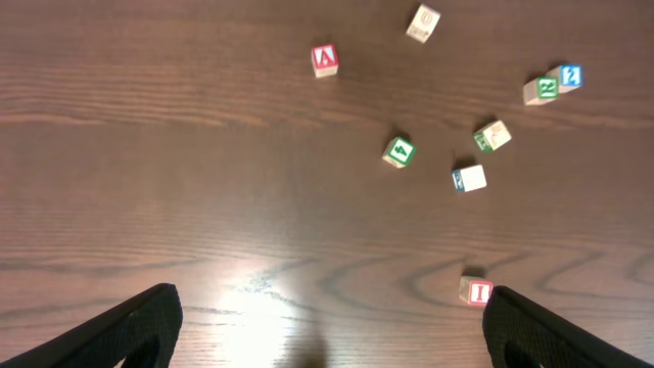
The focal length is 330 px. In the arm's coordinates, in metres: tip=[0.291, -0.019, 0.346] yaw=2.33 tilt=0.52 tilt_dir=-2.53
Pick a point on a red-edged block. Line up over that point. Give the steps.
Red-edged block: at (323, 52)
Where the gripper would land: (306, 223)
Offset right in the picture ~ 0.020 m
Offset up in the picture ~ 0.223 m
Picture right, in the arm's axes = (cos(yaw), sin(yaw)) = (cos(2.33), sin(2.33)) = (-0.688, 0.725)
Picture up, in the arm's axes = (-sin(yaw), cos(yaw)) = (-0.725, -0.688)
Move = offset right * picture right + offset up * picture up = 0.020 * (-0.688, 0.725) + 0.223 * (-0.725, -0.688) = (-0.175, -0.139) m
New position = tip + move = (0.291, -0.019) + (-0.175, -0.139) = (0.116, -0.158) m
Distance to move = sqrt((-0.175)**2 + (-0.139)**2) = 0.223 m
Lined up already (within 0.02 m)? 0.223 >= 0.02, so no
